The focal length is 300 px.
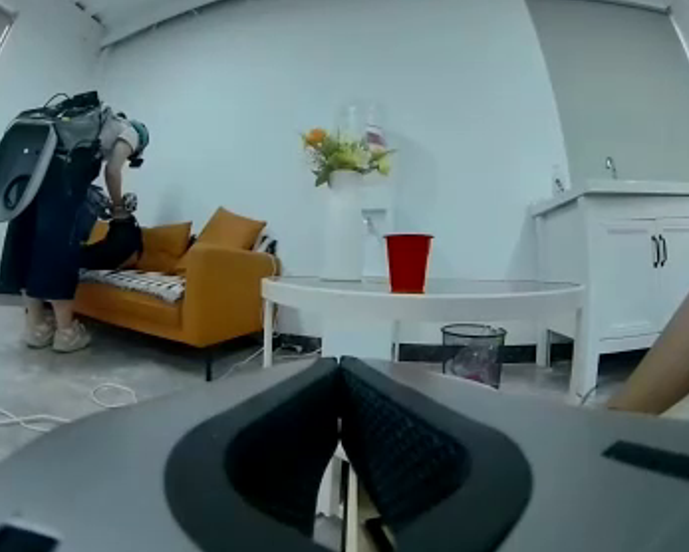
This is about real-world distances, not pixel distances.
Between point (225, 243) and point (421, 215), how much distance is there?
1095 millimetres

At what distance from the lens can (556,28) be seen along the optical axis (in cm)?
139.7

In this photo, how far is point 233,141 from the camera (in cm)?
180.7

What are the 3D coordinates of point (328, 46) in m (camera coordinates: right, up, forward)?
(-0.103, 1.531, 1.639)

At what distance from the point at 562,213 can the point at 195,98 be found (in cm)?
249.8

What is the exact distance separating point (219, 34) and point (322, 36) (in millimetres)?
974

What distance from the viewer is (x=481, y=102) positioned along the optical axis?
144.3 cm

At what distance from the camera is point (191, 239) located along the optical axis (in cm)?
179.6

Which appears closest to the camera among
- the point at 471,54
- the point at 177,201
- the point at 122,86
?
the point at 471,54

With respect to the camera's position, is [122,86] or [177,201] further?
[122,86]

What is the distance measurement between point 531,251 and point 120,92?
360.2 cm

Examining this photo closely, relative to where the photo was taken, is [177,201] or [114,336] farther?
[177,201]

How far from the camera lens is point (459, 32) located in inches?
56.72

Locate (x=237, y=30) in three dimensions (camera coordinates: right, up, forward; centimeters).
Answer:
(-87.5, 192.6, 180.6)

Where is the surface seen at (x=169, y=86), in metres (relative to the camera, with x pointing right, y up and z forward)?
(-1.488, 1.527, 1.957)

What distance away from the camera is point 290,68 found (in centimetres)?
170.3

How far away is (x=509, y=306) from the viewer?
320 mm

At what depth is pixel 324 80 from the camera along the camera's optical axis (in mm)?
1652

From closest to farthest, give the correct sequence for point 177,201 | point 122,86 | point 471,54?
point 471,54 → point 177,201 → point 122,86

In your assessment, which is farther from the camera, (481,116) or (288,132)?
(288,132)

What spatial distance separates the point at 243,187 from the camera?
1788 millimetres

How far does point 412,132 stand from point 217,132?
134.0cm

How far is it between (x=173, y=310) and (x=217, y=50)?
209.8cm
